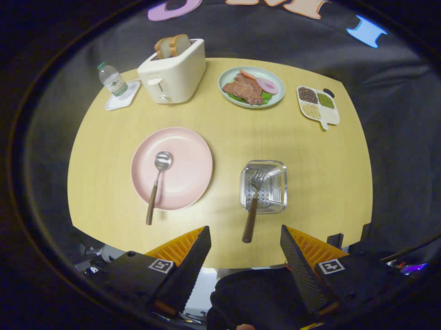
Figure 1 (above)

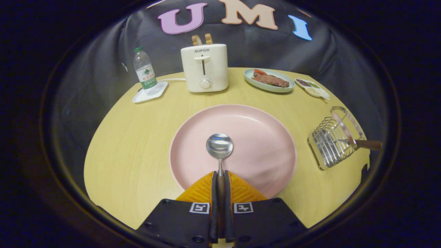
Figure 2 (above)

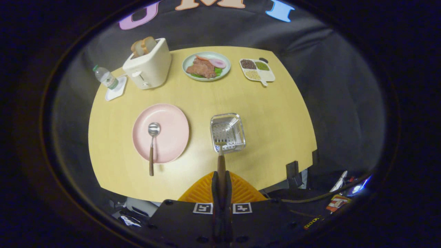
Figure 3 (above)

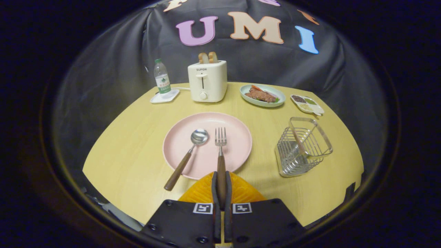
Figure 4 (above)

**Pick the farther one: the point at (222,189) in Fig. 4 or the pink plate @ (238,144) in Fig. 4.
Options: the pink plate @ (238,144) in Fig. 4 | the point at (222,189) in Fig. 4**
the pink plate @ (238,144) in Fig. 4

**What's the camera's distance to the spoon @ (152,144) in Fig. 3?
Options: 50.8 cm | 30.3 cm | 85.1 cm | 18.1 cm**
30.3 cm

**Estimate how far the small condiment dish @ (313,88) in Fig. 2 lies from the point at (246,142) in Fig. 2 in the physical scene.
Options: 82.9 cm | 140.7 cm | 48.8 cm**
48.8 cm

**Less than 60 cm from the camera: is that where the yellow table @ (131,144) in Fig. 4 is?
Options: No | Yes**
Yes

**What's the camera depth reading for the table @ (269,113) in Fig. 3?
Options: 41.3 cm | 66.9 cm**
41.3 cm

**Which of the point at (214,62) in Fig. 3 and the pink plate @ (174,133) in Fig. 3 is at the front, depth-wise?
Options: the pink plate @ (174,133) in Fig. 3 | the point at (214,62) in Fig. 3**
the pink plate @ (174,133) in Fig. 3

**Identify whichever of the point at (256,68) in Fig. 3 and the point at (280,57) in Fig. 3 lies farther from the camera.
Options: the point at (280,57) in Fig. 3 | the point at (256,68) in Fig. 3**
the point at (280,57) in Fig. 3

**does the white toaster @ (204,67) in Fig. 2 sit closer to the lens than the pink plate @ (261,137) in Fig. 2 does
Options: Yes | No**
No

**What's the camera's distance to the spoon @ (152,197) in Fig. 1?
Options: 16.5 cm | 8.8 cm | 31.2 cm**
31.2 cm

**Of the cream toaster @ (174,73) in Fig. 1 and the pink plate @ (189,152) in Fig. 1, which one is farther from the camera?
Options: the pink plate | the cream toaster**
the pink plate

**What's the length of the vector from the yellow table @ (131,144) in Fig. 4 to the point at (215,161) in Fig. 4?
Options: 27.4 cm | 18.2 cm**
27.4 cm

